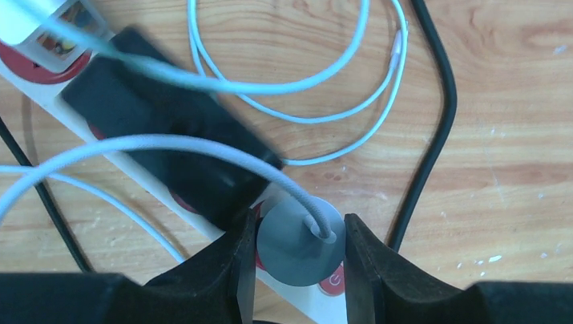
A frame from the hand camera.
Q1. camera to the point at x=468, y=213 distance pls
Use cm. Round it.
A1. About 20 cm from the camera.

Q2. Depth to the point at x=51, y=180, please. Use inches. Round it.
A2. Depth: 7 in.

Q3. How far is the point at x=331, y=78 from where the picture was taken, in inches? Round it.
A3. Around 7 in.

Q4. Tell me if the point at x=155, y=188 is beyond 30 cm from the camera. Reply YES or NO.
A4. NO

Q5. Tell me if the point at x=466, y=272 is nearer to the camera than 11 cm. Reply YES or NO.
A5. NO

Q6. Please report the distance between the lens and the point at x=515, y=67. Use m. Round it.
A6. Close to 0.20 m.

